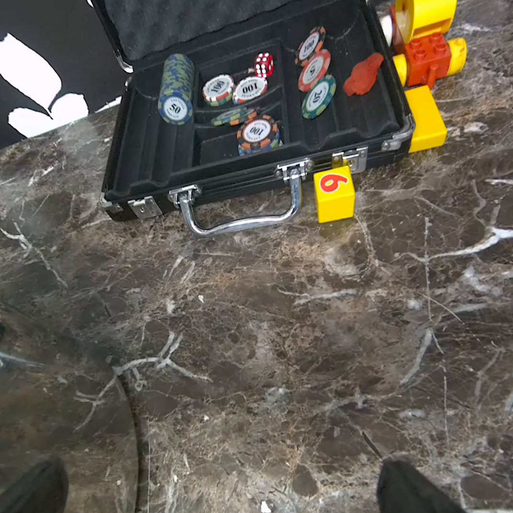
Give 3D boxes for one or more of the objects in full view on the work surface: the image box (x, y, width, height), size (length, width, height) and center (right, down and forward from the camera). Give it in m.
yellow block: [314, 166, 41, 57], [0.028, 0.027, 0.035], [0.062, -0.041, 0.279] m
yellow block: [405, 85, 42, 68], [0.055, 0.025, 0.026], [0.139, -0.099, 0.301] m

